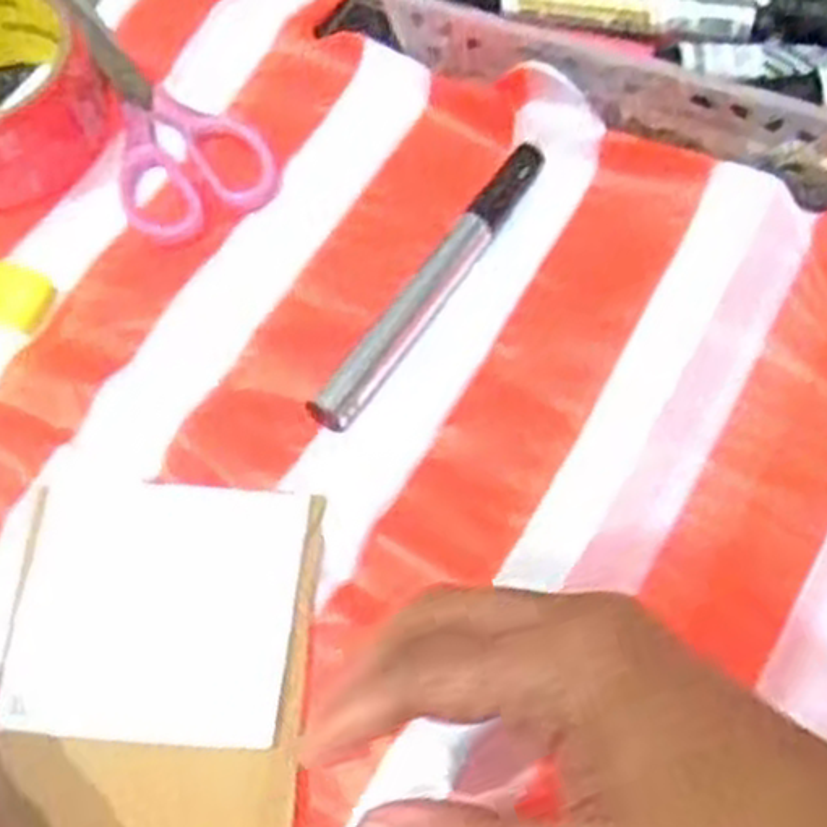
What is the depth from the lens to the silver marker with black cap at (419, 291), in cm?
46.0
